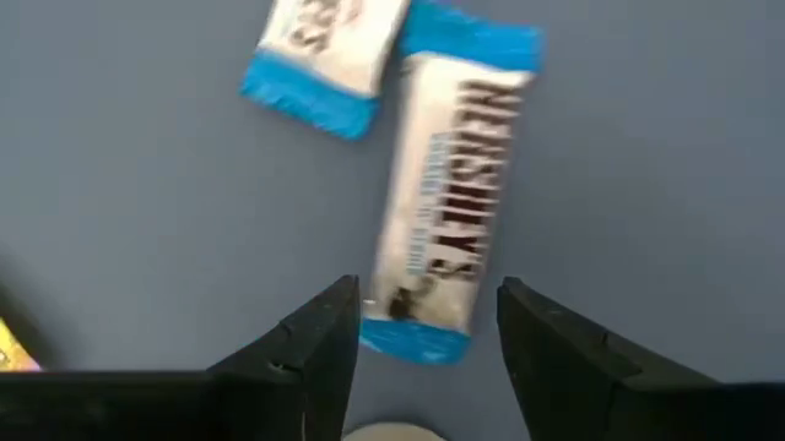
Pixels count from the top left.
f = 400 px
Centering the claw on the blue-and-white bar located at column 453, row 221 means moving it 0.2 inches right and 0.8 inches up.
